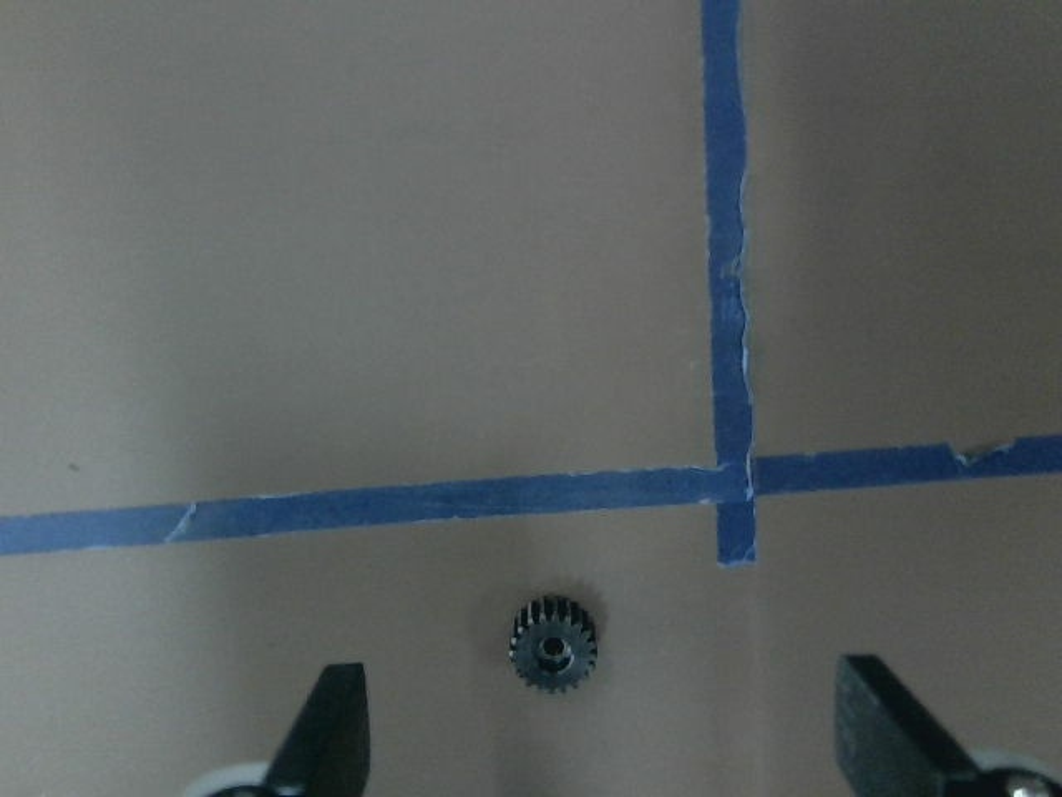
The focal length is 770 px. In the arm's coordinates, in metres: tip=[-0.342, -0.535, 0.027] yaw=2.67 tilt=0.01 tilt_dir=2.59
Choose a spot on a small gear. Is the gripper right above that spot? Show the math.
Small gear: at (555, 638)
Going straight down, the gripper lands at: (583, 613)
Gap right in the image ~ -0.007 m
Gap up in the image ~ -0.006 m
Image right, in the arm's axes = (cos(yaw), sin(yaw)) = (cos(2.67), sin(2.67)) = (-0.891, 0.454)
Image up, in the arm's axes = (-sin(yaw), cos(yaw)) = (-0.454, -0.891)
Move = gap right * image right + gap up * image up = -0.007 * (-0.891, 0.454) + (-0.006) * (-0.454, -0.891) = (0.009, 0.002) m
Goal = tip + move = (-0.342, -0.535) + (0.009, 0.002) = (-0.333, -0.533) m
Distance to move = sqrt(0.009**2 + 0.002**2) = 0.009 m
Lined up (within 0.02 m)? 0.009 < 0.02, so yes
